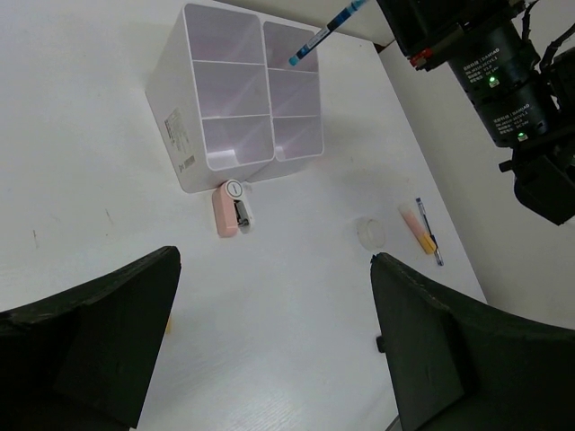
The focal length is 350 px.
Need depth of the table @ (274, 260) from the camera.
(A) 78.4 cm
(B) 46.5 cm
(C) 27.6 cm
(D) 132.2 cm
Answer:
(B)
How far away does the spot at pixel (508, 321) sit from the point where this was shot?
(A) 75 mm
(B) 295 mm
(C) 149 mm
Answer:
(A)
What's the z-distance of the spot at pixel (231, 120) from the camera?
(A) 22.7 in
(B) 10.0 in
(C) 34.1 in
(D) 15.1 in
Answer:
(D)
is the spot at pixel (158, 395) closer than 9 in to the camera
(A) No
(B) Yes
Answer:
(A)
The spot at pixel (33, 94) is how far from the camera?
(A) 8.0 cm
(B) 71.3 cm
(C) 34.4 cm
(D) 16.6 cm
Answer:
(C)
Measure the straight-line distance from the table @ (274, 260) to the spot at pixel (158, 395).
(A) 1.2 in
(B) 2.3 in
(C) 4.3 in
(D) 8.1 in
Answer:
(D)
